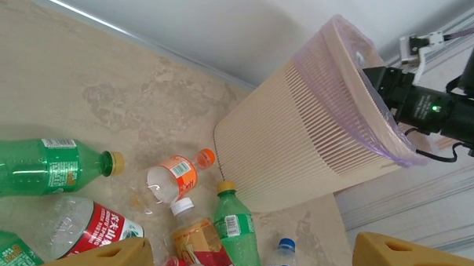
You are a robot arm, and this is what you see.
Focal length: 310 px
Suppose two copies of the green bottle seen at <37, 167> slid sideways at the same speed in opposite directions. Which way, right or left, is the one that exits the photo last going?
right
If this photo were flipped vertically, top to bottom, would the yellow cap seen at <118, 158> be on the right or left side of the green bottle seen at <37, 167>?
right
